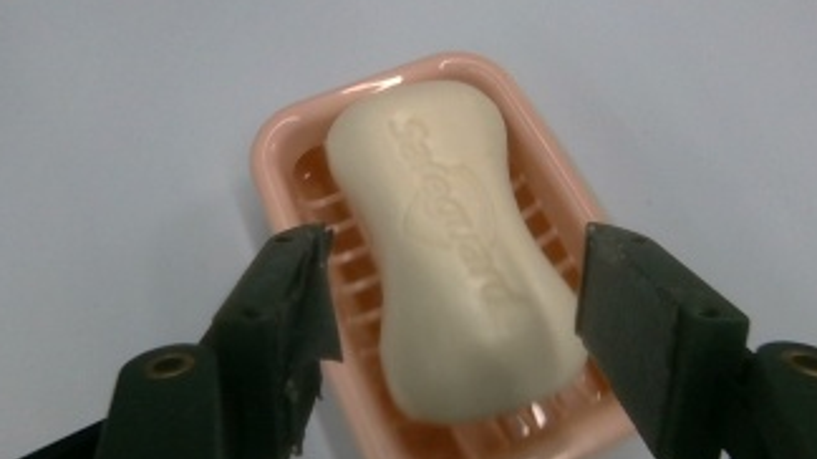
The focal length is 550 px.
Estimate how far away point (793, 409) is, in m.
0.059
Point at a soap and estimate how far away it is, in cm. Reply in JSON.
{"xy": [482, 349], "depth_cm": 12.4}
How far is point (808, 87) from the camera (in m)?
0.210
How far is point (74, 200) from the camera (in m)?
0.183
